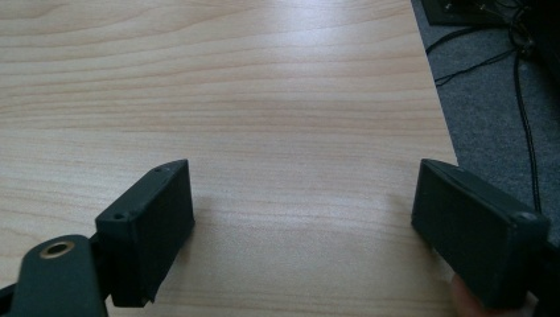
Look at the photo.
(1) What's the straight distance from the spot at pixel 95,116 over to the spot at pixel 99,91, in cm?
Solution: approximately 1.5cm
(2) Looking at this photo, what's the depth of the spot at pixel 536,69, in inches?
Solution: approximately 42.6in
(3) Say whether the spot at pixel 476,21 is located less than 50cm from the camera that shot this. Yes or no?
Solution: no
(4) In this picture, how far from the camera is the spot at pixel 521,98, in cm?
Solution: approximately 101.6cm
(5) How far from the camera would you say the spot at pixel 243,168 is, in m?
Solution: approximately 0.112m
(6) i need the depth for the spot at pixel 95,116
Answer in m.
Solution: approximately 0.124m
